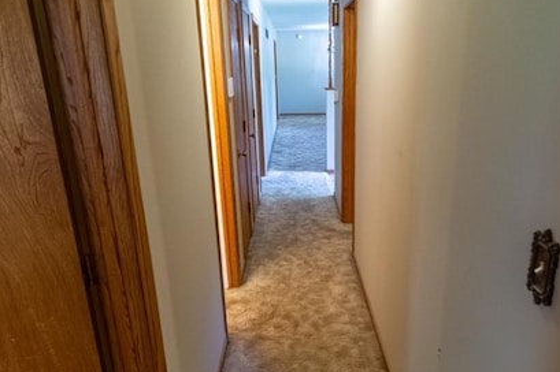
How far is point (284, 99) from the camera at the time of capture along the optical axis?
12.6 meters

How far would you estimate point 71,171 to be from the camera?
114cm

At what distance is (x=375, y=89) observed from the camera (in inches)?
98.1

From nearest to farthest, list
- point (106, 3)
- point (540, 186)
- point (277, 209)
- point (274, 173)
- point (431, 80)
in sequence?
1. point (540, 186)
2. point (106, 3)
3. point (431, 80)
4. point (277, 209)
5. point (274, 173)

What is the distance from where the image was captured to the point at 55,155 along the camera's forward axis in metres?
1.11

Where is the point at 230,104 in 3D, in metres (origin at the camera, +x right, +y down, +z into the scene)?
(-0.32, -0.53, 3.06)

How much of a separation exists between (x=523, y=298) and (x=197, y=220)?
139 cm

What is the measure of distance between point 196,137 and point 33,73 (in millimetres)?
983

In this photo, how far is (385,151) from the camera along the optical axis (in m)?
2.29

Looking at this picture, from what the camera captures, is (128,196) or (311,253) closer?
(128,196)

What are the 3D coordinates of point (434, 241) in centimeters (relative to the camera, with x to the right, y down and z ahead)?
(52, 19, 151)

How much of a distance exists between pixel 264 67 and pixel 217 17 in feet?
16.2

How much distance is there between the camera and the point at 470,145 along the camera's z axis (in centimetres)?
119

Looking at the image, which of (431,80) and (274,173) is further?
(274,173)

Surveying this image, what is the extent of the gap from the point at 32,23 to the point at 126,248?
21.6 inches

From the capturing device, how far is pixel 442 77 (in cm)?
139

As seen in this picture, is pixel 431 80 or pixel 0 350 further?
pixel 431 80

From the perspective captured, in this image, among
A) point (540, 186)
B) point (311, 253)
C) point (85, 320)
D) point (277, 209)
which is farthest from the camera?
point (277, 209)

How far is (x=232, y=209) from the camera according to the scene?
120 inches

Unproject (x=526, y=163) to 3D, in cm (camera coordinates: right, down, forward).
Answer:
(50, -5, 90)

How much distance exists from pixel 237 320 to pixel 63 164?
1.93m

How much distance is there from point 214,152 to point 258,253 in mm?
1114

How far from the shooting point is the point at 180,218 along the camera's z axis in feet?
5.55
